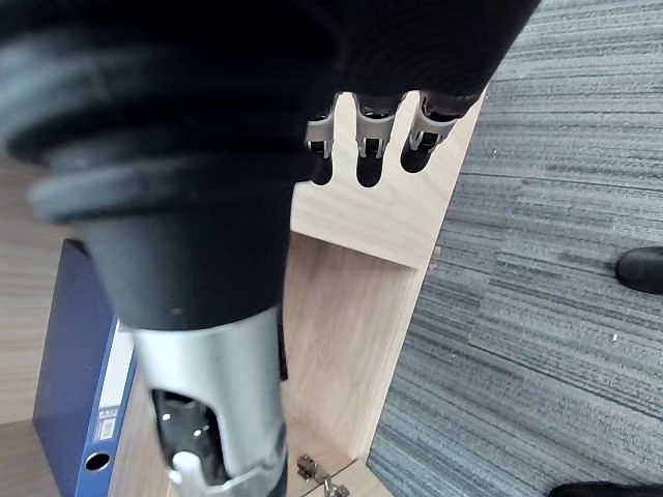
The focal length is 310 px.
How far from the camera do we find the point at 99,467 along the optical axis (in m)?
0.382

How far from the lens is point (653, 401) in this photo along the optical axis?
428 mm

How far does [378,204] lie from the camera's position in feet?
1.467

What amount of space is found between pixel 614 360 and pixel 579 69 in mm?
490

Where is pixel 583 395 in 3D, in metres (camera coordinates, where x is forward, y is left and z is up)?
(0.479, -0.407, -0.209)

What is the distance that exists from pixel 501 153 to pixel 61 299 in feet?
2.575

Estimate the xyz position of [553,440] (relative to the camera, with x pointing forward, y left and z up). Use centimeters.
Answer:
(49.3, -37.1, -28.8)

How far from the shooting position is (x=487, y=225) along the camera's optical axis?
0.598 meters

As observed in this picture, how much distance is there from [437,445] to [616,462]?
0.883 ft

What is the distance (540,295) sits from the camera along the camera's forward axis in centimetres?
53.2

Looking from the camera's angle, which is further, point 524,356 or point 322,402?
point 322,402

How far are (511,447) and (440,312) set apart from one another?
9.91 inches

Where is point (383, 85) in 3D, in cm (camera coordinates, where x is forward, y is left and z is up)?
(7.1, -1.4, 4.0)

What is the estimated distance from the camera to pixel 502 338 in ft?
1.827

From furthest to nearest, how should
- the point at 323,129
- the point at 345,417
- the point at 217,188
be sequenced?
the point at 345,417
the point at 323,129
the point at 217,188

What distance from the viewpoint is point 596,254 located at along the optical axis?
0.493 meters

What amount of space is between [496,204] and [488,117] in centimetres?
18.2

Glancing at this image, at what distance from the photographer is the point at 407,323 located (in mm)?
652

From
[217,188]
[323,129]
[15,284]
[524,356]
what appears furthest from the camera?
[524,356]

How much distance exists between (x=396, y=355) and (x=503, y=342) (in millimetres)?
202

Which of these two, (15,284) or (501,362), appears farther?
(501,362)

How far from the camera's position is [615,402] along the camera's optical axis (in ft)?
1.490

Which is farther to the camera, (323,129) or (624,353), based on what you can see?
(624,353)
